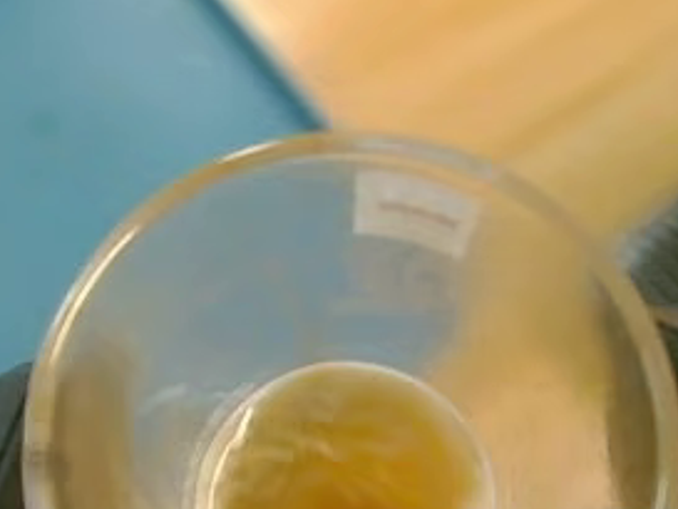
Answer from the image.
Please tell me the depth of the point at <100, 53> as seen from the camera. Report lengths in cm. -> approx. 29.1 centimetres
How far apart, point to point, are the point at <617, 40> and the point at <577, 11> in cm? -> approx. 2.0 centimetres
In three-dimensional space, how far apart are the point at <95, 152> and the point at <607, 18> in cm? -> approx. 20.0 centimetres
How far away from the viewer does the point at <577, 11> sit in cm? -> approx. 30.7 centimetres
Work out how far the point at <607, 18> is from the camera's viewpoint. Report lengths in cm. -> approx. 30.6 centimetres
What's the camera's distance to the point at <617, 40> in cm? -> approx. 30.0 centimetres
